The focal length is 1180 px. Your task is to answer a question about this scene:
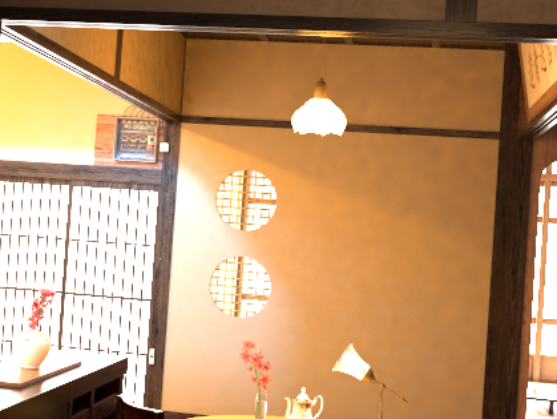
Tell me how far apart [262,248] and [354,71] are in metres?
1.35

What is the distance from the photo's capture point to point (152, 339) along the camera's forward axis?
8161 mm

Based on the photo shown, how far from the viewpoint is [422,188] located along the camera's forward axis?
8.01 m

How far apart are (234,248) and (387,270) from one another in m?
1.04

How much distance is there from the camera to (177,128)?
8.18 m

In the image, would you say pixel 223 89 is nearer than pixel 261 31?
No

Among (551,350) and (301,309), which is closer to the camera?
(301,309)

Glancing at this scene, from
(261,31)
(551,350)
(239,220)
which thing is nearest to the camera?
(261,31)

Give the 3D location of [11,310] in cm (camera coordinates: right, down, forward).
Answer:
(-237, 90, 1033)

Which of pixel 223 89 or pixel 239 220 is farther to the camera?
pixel 239 220

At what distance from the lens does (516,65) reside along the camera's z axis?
7.97 m

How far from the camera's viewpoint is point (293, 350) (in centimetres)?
807

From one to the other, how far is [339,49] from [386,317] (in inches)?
72.1

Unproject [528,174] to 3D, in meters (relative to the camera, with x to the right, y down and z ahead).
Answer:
(1.63, -0.23, 7.94)

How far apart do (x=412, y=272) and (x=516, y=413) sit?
1.12 meters

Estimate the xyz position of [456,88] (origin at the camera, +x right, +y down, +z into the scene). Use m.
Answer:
(1.18, -0.81, 8.01)

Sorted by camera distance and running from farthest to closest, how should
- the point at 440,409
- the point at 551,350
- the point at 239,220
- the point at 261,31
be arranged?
the point at 551,350
the point at 239,220
the point at 440,409
the point at 261,31

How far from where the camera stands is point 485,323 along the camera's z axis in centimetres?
795

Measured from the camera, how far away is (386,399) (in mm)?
8002

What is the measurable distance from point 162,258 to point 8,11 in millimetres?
4007

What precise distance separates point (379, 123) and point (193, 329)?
1895 millimetres

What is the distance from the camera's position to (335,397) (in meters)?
8.03

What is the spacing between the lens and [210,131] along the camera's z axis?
8163 millimetres
